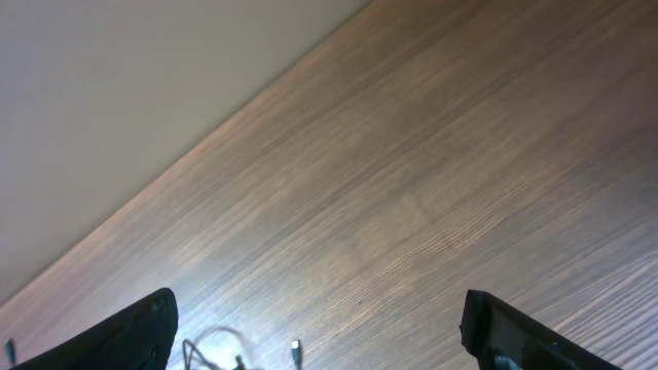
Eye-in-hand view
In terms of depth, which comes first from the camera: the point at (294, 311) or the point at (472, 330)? point at (472, 330)
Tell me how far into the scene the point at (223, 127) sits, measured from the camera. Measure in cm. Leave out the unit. 57
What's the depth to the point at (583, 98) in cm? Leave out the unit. 42
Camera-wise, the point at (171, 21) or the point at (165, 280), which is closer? point at (171, 21)
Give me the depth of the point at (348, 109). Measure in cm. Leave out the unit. 51
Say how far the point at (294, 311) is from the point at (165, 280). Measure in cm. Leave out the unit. 22
